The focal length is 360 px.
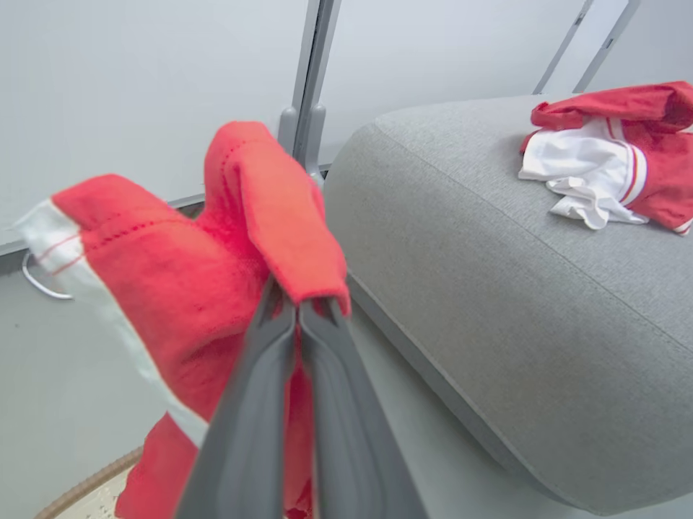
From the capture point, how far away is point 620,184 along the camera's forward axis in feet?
1.211

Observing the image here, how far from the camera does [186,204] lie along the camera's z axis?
0.683m

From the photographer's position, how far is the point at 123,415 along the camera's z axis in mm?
448

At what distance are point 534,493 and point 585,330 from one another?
32.4 centimetres

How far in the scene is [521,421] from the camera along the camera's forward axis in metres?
0.412

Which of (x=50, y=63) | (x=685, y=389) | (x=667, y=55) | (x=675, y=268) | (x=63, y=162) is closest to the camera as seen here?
(x=685, y=389)

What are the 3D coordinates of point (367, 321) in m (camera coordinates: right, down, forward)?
(0.039, 0.117, 0.671)

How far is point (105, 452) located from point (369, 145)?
54.1cm

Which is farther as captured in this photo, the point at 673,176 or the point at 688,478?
the point at 673,176

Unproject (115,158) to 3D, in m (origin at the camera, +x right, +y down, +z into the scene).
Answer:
(-0.378, -0.165, 0.528)

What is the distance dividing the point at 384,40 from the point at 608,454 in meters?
0.776

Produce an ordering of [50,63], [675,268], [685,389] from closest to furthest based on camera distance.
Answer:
1. [685,389]
2. [675,268]
3. [50,63]

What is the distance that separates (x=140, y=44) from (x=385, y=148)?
1.236ft

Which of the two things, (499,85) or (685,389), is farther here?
(499,85)

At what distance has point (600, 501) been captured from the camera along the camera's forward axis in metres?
0.385

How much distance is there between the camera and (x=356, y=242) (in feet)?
1.794

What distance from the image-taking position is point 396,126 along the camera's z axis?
0.502m

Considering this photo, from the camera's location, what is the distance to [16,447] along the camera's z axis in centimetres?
38.7

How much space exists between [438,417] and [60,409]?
21.59 inches

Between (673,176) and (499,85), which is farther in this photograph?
(499,85)

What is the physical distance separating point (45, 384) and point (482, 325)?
58.5 cm

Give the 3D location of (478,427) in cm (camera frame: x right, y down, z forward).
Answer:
(17.0, 21.7, 47.7)

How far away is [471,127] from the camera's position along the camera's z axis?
19.64 inches
